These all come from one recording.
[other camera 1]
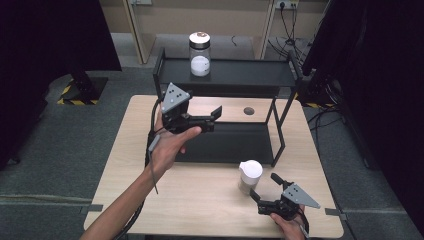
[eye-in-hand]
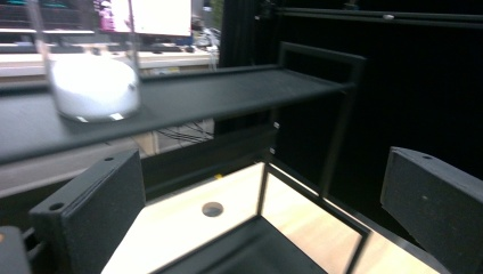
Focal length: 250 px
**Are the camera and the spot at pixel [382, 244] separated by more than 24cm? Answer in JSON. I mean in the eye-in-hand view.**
{"estimate": true}

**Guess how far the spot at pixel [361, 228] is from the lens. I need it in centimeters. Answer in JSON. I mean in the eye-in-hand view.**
{"estimate_cm": 37.8}

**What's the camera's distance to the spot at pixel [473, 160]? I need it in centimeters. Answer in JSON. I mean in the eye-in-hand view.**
{"estimate_cm": 66.5}

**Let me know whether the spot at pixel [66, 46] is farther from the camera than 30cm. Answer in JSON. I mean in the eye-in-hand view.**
{"estimate": false}

